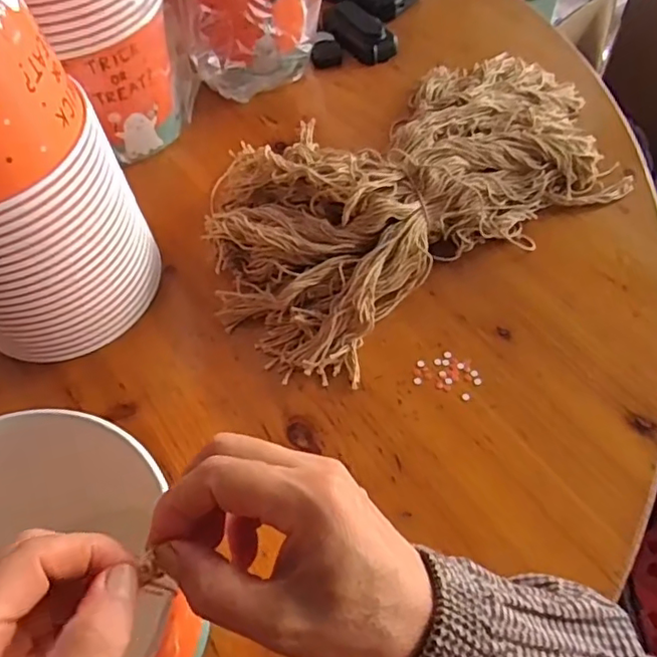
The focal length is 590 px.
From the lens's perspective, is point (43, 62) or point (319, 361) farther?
point (319, 361)

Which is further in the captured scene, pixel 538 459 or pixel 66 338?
pixel 66 338

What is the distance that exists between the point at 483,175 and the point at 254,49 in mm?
292

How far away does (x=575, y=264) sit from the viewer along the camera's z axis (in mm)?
508

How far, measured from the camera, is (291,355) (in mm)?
466

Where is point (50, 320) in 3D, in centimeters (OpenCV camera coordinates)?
(-21.6, -0.6, 45.7)

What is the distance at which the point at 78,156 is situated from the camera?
0.44 m

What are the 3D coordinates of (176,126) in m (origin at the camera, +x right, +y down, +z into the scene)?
(-0.163, -0.216, 0.627)

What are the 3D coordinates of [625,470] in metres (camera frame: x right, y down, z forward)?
(0.205, 0.098, 0.405)

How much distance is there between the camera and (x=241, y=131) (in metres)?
0.63

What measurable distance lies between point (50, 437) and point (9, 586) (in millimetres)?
157

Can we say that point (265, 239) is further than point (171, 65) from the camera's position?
No

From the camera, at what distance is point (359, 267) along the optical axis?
1.554 ft

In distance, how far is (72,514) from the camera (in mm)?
345

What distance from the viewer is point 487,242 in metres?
0.52

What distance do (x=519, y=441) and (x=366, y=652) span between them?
246mm

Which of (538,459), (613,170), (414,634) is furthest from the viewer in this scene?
(613,170)

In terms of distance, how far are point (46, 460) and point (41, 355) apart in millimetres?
166

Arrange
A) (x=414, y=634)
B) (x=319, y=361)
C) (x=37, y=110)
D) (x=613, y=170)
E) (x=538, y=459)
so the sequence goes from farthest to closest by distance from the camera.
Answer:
(x=613, y=170), (x=319, y=361), (x=538, y=459), (x=37, y=110), (x=414, y=634)

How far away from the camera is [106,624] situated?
0.20 m

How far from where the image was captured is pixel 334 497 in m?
0.21

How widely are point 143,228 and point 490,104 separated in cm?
33.9

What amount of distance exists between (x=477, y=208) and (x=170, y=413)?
30.6cm
